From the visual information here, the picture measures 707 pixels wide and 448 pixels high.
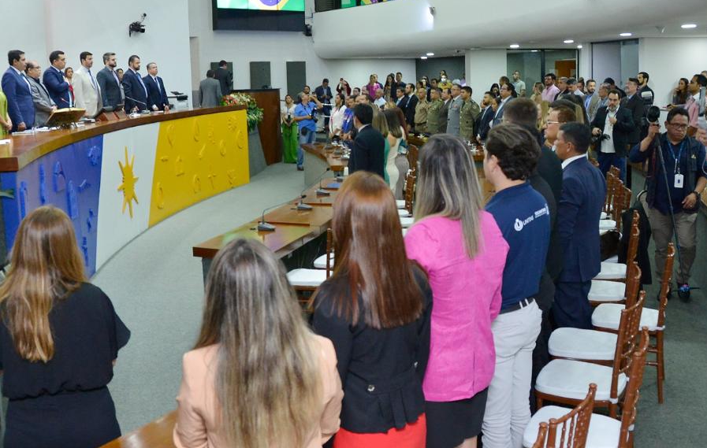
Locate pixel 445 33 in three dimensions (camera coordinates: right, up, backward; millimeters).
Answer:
(2041, 4226, -18431)

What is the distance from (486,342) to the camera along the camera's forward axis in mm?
2863

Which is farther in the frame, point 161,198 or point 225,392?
point 161,198

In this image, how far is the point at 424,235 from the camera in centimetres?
272

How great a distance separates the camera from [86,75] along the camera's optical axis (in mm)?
10436

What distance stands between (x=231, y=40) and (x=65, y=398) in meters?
20.4

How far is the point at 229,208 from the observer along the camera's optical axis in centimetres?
1142

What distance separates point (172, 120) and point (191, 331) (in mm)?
5384

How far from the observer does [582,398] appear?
11.6 ft

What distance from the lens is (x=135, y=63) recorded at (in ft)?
38.9

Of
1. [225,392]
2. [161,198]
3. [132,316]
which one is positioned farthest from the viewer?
[161,198]

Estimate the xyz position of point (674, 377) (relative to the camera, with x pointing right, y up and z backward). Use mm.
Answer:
(1909, -915, -5019)

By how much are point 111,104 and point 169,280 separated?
4634 mm

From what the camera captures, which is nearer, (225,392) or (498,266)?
(225,392)

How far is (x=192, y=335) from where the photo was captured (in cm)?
585

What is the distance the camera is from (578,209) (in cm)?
437

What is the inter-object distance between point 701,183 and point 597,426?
11.8ft

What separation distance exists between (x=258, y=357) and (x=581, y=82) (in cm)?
1329

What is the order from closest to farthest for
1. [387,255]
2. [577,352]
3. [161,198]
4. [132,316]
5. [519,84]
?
[387,255] < [577,352] < [132,316] < [161,198] < [519,84]

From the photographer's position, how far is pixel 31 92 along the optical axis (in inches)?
339

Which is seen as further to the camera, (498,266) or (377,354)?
(498,266)

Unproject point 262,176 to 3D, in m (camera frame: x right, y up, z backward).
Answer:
(-1.67, 0.87, -15.27)

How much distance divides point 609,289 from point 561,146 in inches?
43.5
